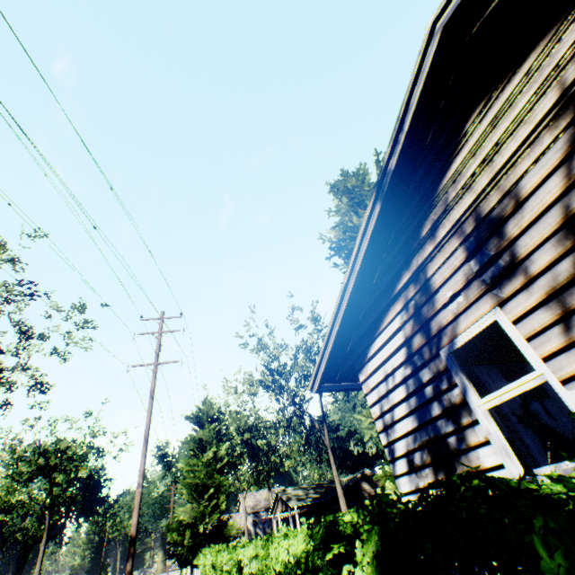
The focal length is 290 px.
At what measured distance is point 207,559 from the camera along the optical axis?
15.9m

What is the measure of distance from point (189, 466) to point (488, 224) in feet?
112

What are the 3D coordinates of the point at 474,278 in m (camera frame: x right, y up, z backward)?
(2.36, 0.11, -3.62)

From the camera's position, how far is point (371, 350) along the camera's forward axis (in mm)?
5547

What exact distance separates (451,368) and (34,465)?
57663 mm

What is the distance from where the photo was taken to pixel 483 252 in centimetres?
353

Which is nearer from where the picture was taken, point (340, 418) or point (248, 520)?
point (340, 418)

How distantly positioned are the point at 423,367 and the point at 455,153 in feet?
10.2

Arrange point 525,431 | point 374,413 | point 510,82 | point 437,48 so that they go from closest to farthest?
point 510,82
point 437,48
point 374,413
point 525,431

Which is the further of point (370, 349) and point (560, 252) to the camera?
point (370, 349)

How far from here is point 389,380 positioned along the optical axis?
5012 millimetres

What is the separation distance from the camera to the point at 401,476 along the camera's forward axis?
15.1 feet

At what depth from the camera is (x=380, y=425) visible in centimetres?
517

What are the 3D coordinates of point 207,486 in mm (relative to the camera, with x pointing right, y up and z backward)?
(-7882, -19727, -28500)

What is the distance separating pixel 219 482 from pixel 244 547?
913 inches

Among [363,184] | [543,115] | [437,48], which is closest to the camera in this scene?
[543,115]

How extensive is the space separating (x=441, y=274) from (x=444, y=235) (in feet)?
1.81

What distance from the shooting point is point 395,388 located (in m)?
4.85

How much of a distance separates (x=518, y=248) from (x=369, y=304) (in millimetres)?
2798

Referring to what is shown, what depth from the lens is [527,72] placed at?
10.4ft

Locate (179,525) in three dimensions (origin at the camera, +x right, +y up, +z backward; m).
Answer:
(-10.25, -22.50, -27.22)

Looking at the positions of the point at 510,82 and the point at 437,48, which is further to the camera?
the point at 437,48

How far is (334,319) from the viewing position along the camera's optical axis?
584cm
